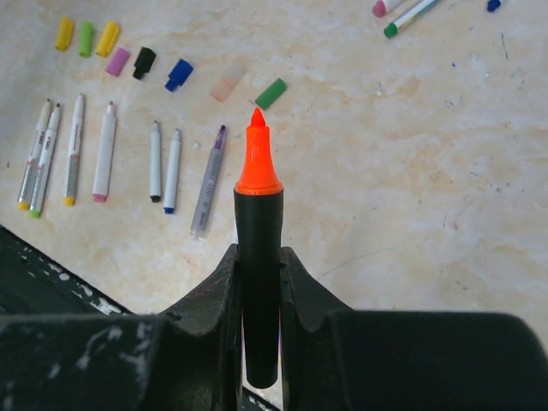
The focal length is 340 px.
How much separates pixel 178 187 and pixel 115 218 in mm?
74

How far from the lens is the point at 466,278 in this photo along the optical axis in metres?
0.236

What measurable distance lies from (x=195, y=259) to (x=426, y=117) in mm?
228

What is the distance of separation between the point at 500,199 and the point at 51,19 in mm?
541

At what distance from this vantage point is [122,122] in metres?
0.354

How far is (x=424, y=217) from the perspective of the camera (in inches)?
9.94

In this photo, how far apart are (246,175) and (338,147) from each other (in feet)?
0.624

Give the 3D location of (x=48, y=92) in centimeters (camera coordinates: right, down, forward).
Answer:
(-27.0, -13.9, 39.7)

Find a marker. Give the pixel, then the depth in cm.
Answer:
(260, 292), 11.6 cm

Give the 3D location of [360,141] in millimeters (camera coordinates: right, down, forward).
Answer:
(72, -55, 279)

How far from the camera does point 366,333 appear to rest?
3.3cm

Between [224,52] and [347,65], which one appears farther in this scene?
[224,52]

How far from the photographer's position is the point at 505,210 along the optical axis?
239mm

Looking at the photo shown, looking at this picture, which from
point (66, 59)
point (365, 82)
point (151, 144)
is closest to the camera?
point (365, 82)

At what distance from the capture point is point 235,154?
30.9 cm

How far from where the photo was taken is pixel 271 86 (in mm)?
304

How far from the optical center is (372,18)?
301mm

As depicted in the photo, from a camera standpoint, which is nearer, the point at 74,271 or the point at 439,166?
the point at 439,166
